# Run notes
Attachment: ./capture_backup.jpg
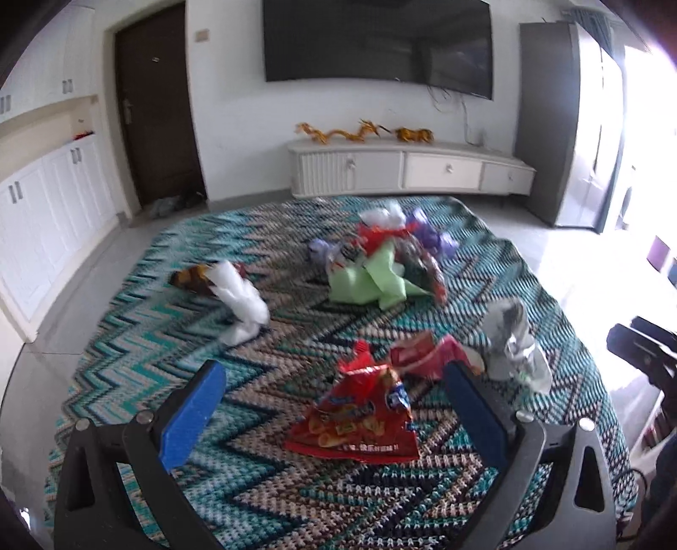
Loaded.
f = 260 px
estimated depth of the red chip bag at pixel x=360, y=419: 5.9 in.
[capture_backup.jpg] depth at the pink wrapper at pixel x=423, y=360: 6.7 in.
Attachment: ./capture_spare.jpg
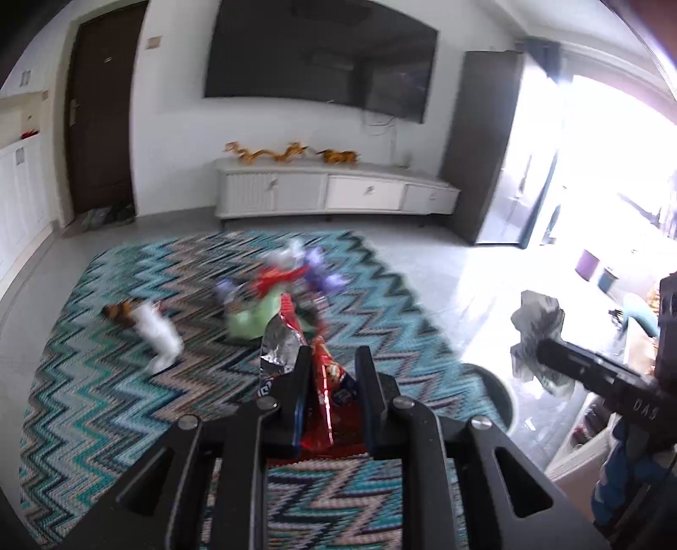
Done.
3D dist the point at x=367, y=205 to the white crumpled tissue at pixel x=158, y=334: 63.4 in.
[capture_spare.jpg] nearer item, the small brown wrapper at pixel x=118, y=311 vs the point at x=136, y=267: The small brown wrapper at pixel x=118, y=311.
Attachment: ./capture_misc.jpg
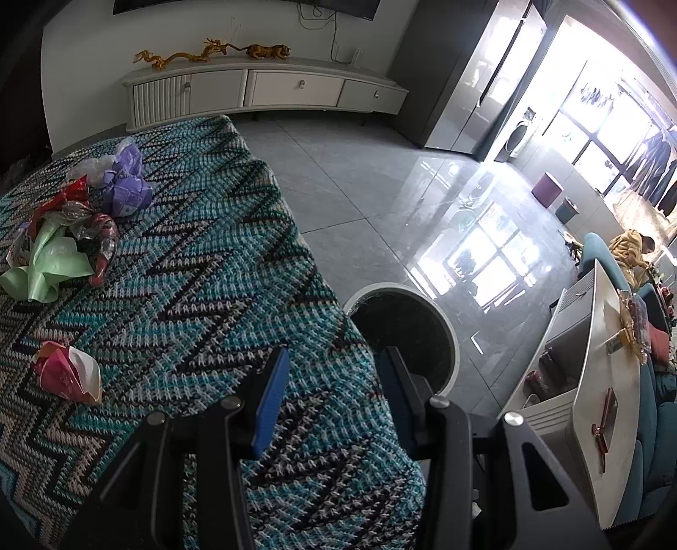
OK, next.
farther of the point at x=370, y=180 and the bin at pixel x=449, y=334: The point at x=370, y=180.
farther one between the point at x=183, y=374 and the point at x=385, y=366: The point at x=183, y=374.
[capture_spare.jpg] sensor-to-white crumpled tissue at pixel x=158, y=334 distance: 9.1 in.
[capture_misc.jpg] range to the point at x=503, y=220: 58.4 in.
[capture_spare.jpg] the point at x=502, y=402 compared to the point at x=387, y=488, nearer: The point at x=387, y=488.
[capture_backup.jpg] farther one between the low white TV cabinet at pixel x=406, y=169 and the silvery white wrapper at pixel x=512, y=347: The low white TV cabinet.
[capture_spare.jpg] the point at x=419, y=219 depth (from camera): 83.2 in.
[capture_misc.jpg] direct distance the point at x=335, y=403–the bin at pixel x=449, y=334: 15.6 in.
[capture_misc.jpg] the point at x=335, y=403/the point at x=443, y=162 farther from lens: The point at x=443, y=162.
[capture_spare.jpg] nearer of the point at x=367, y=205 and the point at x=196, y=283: The point at x=196, y=283.
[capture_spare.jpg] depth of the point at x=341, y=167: 59.0 in.
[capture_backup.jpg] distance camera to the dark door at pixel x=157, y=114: 57.6 in.
